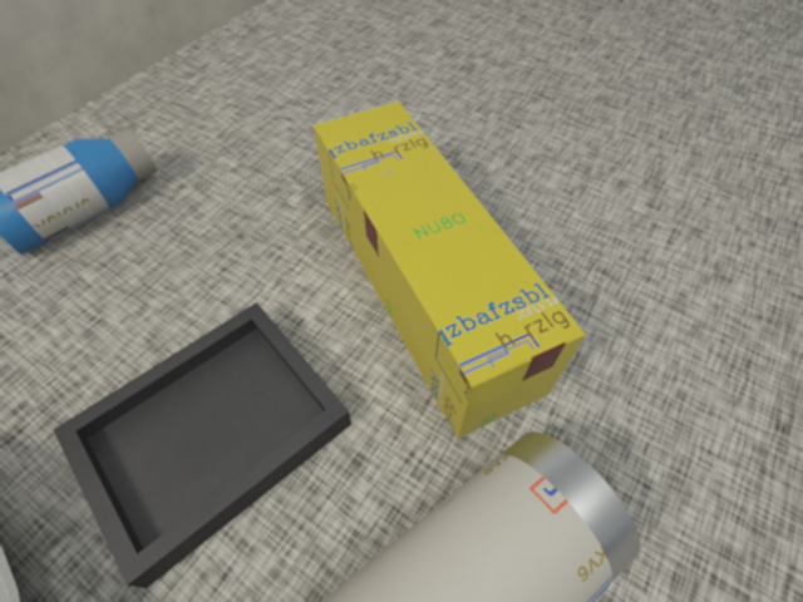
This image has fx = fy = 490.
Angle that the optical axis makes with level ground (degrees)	56
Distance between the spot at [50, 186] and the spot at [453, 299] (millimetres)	239
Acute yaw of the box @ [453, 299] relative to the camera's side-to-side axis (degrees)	64
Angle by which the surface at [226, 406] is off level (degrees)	0
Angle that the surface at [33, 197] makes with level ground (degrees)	48
